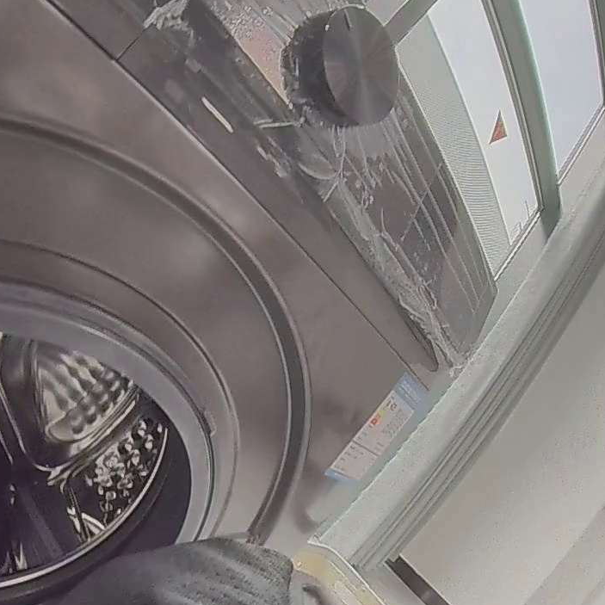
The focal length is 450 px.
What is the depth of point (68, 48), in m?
0.139
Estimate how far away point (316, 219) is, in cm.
23.6
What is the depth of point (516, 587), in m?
1.903
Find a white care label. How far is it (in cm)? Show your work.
Position in the image: (395, 412)
Endpoints: (340, 480), (419, 384)
Apparent span = sqrt((419 - 340)^2 + (480 - 384)^2) = 124 px
True span: about 11.2 cm
Distance = focal length * true span / apparent span = 450 * 11.2 / 124 = 40.6 cm
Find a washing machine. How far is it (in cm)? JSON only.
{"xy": [33, 206], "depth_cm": 16.8}
